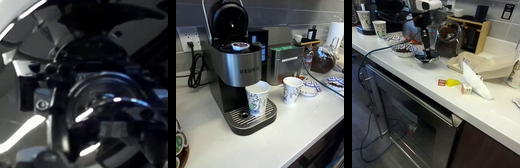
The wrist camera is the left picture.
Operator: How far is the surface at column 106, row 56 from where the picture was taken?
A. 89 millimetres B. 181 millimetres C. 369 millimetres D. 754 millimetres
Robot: B.
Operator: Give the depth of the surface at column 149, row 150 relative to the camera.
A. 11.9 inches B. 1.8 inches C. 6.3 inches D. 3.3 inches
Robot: C.
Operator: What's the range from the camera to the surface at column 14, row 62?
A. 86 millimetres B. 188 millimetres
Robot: B.
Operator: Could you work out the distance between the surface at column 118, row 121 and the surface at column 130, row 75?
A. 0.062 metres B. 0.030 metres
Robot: B.
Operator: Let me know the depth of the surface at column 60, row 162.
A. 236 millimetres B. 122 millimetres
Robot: B.
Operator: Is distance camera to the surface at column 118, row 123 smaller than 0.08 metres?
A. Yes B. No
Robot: B.
